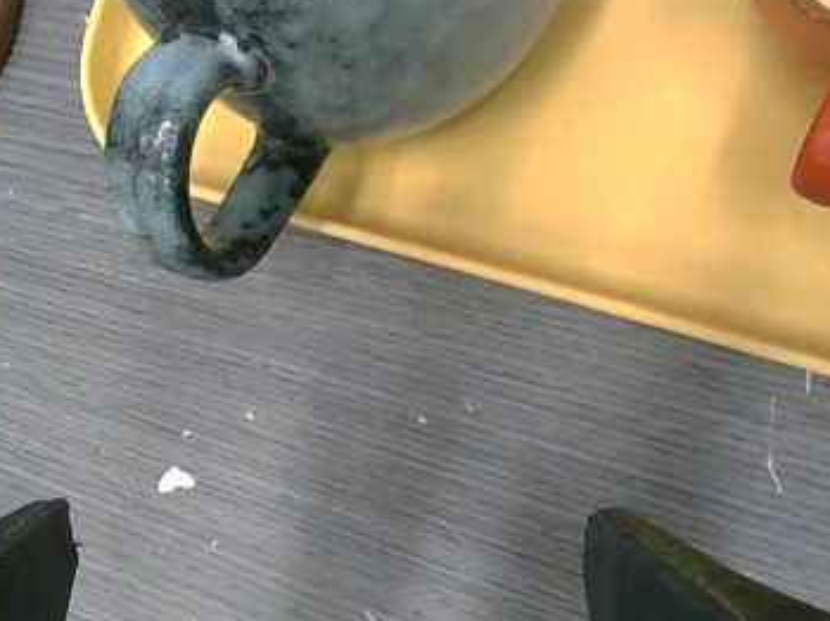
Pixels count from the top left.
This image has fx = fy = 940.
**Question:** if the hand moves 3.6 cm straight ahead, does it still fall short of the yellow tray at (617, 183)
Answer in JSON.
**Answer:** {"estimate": true}

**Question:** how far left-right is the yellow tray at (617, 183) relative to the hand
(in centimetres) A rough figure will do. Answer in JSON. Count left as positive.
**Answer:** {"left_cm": -6}

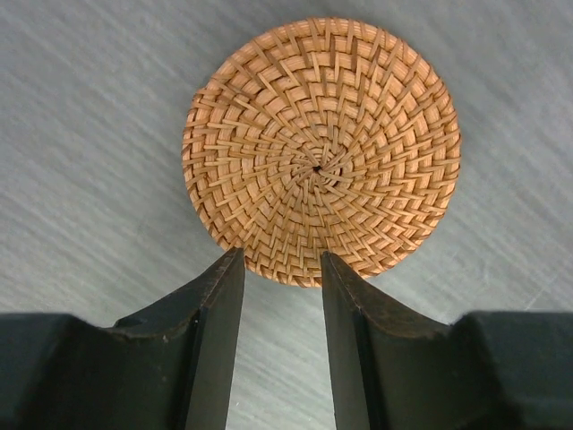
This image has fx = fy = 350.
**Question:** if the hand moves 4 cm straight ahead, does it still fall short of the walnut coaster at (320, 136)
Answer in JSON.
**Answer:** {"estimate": false}

